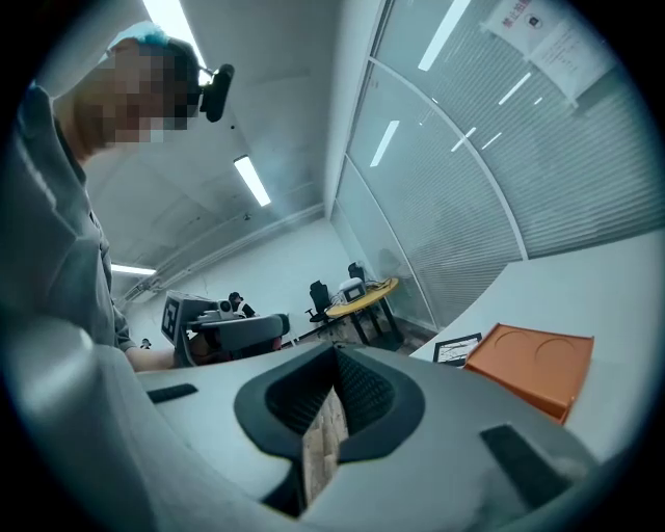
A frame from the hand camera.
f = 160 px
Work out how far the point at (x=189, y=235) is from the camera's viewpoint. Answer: about 3.187 meters
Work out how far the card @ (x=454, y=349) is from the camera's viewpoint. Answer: about 0.370 meters
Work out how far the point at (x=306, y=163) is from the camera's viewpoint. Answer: about 2.990 meters
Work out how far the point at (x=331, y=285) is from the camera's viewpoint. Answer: about 3.771 meters
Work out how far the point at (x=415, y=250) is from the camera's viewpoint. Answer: about 1.412 meters
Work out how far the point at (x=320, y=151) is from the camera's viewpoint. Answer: about 2.668 meters
